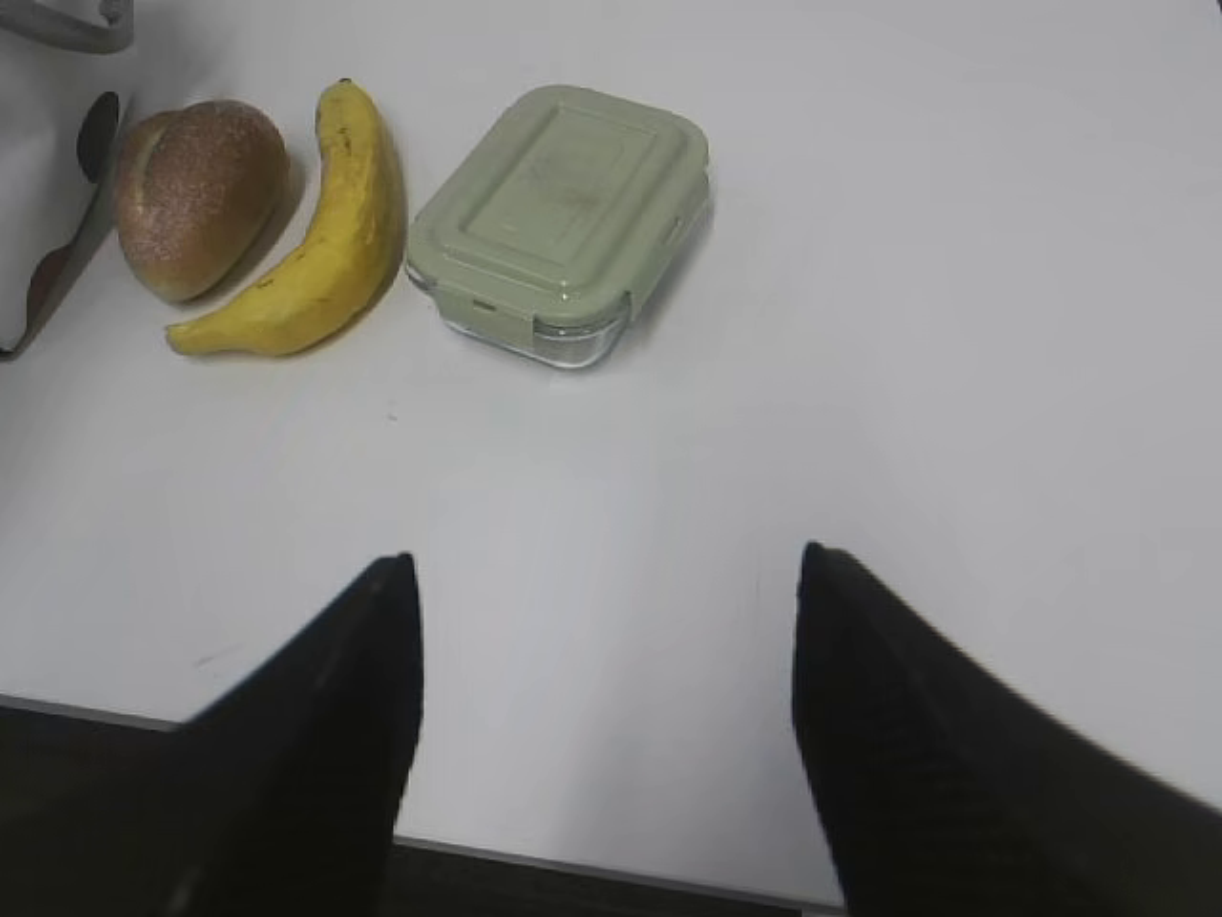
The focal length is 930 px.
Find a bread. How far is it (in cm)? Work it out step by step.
Location: (201, 176)
Endpoints: (135, 272), (246, 105)
Size in pixels = √((246 - 135)² + (272 - 105)²) = 201 px
True size ≈ 9.8 cm
Depth = focal length × true size / size in pixels = 930 × 9.8 / 201 = 45.3 cm
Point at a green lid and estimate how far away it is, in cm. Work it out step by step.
Location: (558, 228)
Endpoints: (468, 158), (659, 278)
Size in pixels = √((659 - 468)² + (278 - 158)²) = 226 px
True size ≈ 10.7 cm
Depth = focal length × true size / size in pixels = 930 × 10.7 / 226 = 44.0 cm
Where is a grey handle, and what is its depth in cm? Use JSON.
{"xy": [44, 29], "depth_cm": 42.3}
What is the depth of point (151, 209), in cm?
42.4
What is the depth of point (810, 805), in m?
0.330
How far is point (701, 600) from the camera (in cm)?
37.2
